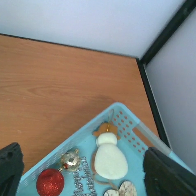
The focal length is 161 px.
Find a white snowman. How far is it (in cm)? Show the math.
Position in the image: (110, 159)
Edges: (98, 136), (116, 179)
Apparent size = √((116 - 98)² + (179 - 136)²) = 47 px
True size ≈ 9.5 cm
Distance = focal length × true size / apparent size = 161 × 9.5 / 47 = 32.5 cm
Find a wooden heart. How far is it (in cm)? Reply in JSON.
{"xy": [121, 188], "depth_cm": 32.3}
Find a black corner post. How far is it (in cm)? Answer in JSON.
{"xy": [168, 30], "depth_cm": 50.9}
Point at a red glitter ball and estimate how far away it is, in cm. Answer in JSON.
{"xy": [49, 182], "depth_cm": 26.5}
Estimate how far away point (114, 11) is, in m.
0.47
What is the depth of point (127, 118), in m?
0.35
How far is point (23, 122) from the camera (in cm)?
35.8
